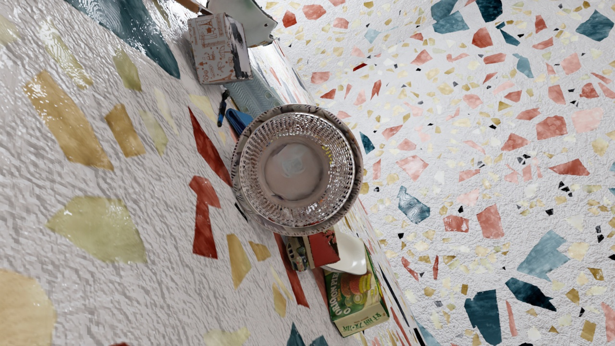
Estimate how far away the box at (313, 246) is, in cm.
92.0
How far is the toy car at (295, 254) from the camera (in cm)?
84.9
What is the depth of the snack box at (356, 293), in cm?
102.0
